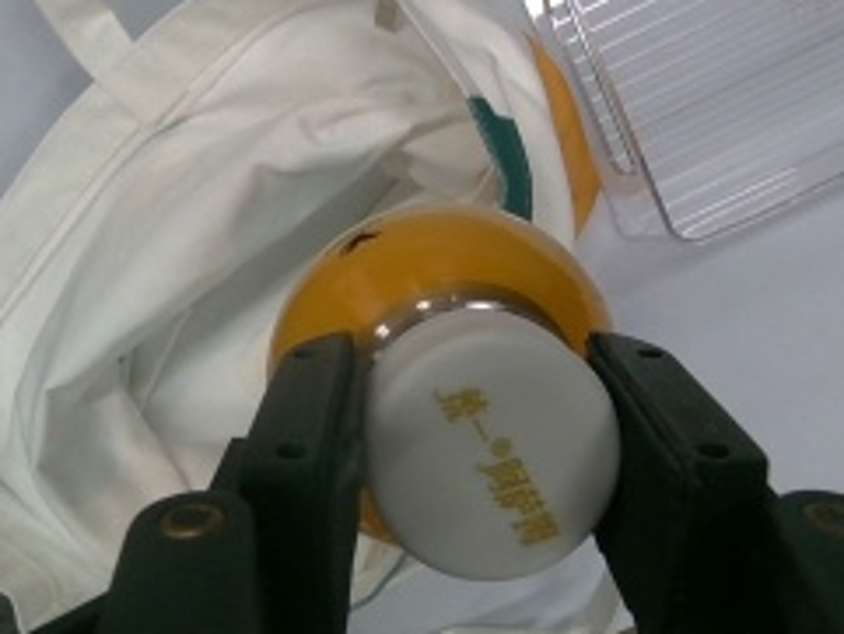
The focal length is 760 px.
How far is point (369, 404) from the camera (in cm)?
9.0
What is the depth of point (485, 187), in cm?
30.4
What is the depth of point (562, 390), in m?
0.088
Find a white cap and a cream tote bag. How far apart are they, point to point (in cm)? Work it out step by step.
White cap: at (495, 443), depth ≈ 8.9 cm
Cream tote bag: at (323, 96), depth ≈ 31.0 cm
Offset across the image ≈ 12.1 cm
Depth offset = 31.0 − 8.9 = 22.1 cm
Distance = √(offset across the image² + depth offset²) = √(12.1² + 22.1²) = 25.2 cm
